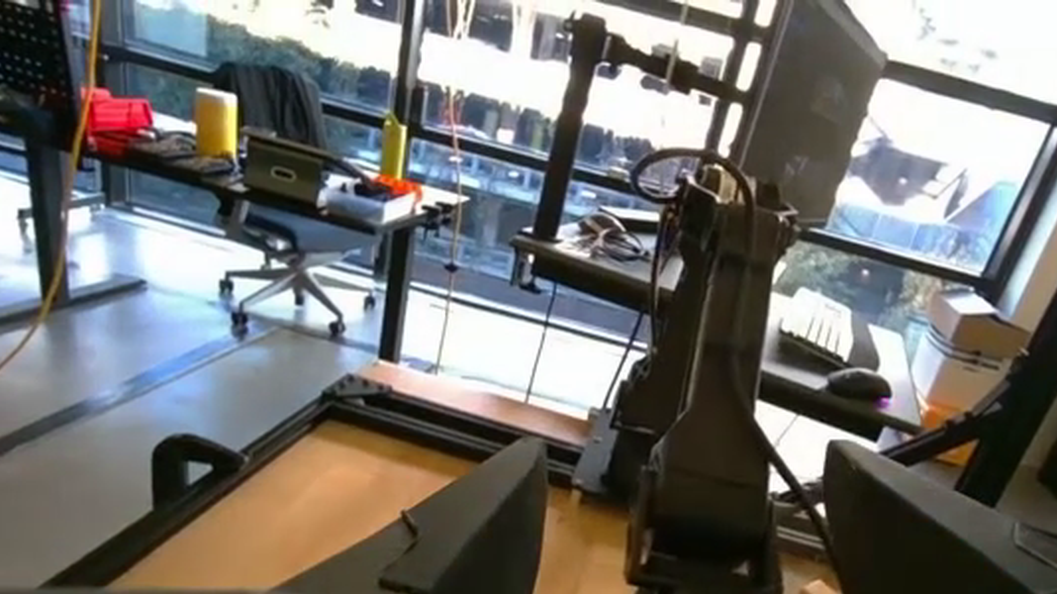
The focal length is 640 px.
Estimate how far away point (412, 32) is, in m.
3.212
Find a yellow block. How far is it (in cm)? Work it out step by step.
Location: (216, 101)
Edge pixels: (216, 90), (216, 155)
Apparent span = 155 - 90 = 65 px
Actual span ≈ 20.5 cm
Depth = focal length * actual span / apparent span = 640 * 20.5 / 65 = 201.8 cm
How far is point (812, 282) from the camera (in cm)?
349.1
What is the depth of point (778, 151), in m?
1.027
